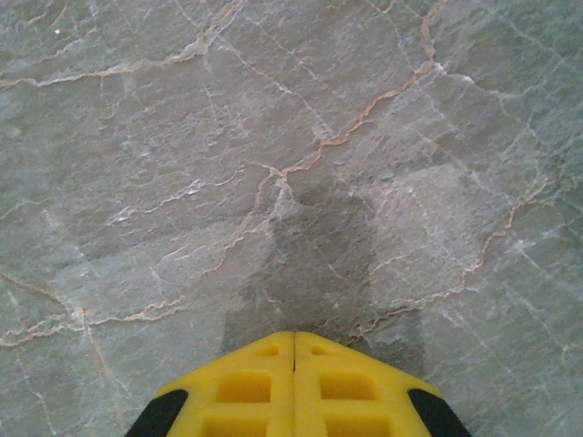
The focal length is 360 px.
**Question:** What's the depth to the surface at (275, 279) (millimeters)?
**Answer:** 96 mm.

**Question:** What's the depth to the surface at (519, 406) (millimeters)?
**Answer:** 91 mm.

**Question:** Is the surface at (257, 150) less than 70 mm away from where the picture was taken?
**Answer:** No.

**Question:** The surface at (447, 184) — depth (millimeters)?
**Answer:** 95 mm.

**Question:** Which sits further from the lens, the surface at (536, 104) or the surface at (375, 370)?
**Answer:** The surface at (536, 104).

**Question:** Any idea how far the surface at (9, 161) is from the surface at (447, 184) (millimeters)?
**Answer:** 125 mm.

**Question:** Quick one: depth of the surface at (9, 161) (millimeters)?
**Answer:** 103 mm.

